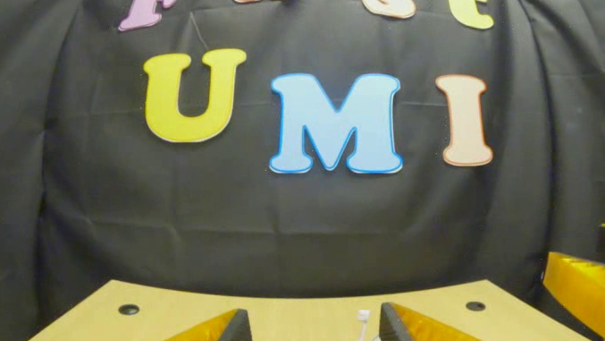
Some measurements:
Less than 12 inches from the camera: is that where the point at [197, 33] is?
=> no
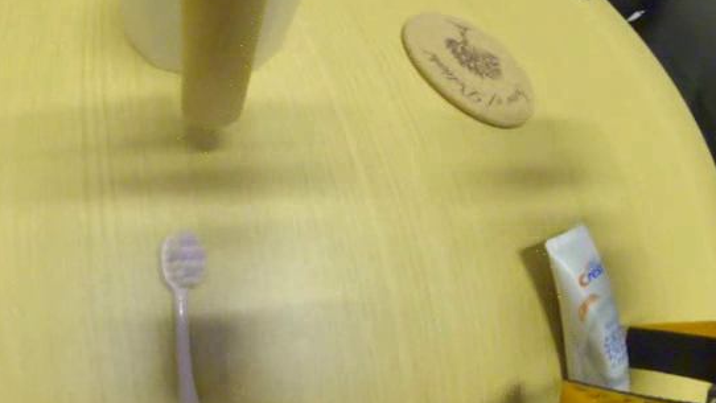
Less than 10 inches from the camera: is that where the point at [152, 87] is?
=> yes
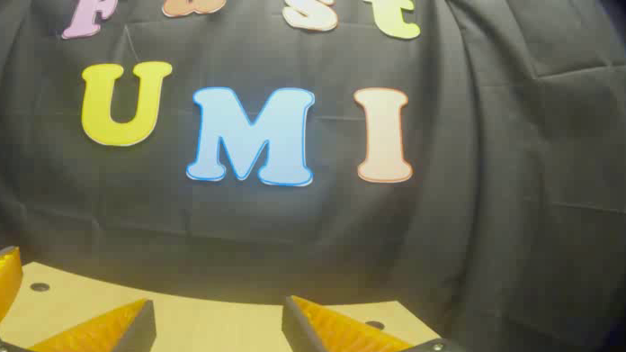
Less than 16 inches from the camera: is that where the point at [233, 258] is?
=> no
